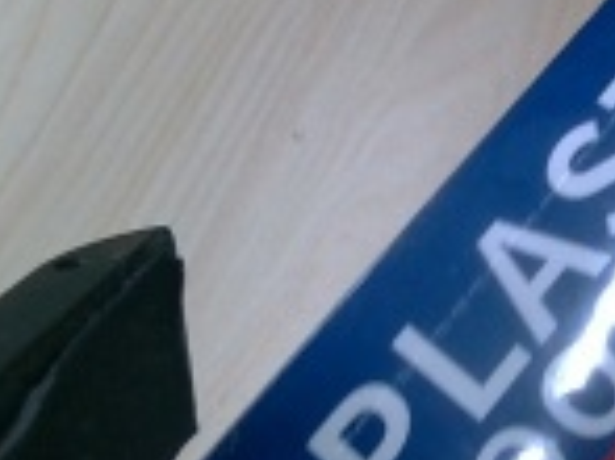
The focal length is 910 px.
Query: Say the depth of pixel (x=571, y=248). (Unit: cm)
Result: 10 cm
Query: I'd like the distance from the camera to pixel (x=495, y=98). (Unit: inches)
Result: 11 in
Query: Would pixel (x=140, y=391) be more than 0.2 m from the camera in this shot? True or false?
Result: false
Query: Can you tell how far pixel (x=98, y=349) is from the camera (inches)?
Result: 3 in
